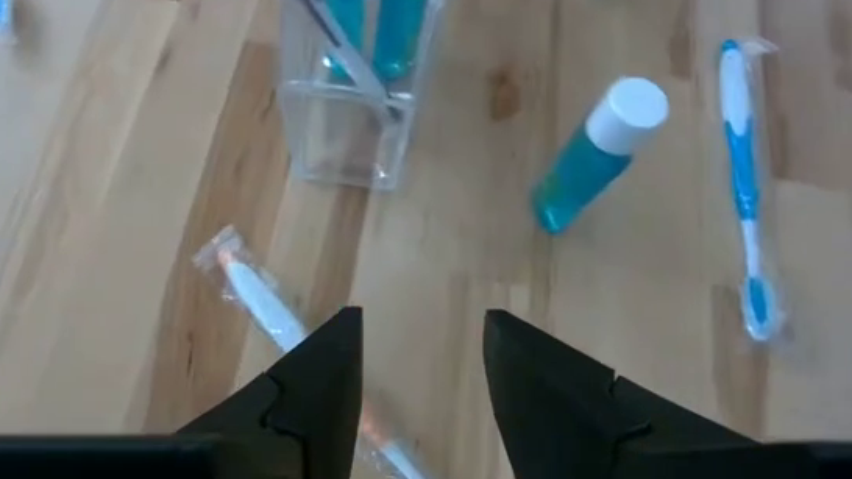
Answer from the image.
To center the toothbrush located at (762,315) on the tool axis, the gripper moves 7.0 in right and 2.3 in down.
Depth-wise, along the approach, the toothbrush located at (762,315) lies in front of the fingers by 4.9 in.
